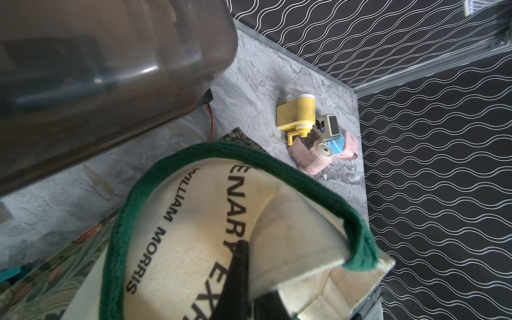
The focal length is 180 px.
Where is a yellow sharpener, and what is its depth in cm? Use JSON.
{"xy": [296, 118], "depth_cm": 38.8}
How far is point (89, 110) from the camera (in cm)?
7.1
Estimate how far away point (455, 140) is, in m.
0.563
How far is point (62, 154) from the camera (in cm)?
9.4
